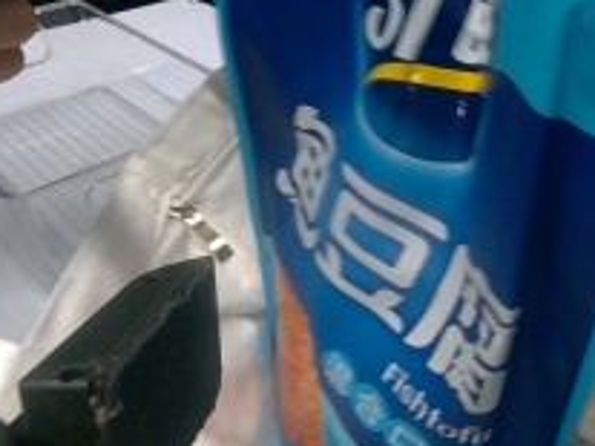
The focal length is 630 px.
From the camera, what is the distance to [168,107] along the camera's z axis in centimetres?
56.9

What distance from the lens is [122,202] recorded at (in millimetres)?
288

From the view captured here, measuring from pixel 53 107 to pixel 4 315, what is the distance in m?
0.254

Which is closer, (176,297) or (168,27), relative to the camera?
(176,297)

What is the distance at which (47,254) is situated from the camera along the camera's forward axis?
1.366 ft

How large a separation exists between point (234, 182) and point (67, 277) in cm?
9.9

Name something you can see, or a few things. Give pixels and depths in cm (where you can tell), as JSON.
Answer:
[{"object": "tray", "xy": [50, 125], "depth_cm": 55.5}, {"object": "snack bag", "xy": [455, 254]}]

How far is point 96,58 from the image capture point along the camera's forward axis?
0.658 meters

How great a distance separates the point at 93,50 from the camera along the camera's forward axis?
0.675 m

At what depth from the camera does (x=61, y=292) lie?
24.1 centimetres

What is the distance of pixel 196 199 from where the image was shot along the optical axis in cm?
31.4

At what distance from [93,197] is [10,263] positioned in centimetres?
7.8

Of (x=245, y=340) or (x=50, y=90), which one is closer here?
(x=245, y=340)

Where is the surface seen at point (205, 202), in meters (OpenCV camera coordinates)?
(-0.043, -0.009, 0.315)

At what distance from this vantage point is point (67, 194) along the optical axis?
0.471 metres

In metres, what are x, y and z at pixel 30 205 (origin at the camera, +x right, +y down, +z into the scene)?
(-0.182, -0.011, 0.462)

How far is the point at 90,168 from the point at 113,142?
0.039 m

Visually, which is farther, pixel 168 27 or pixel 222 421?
pixel 168 27
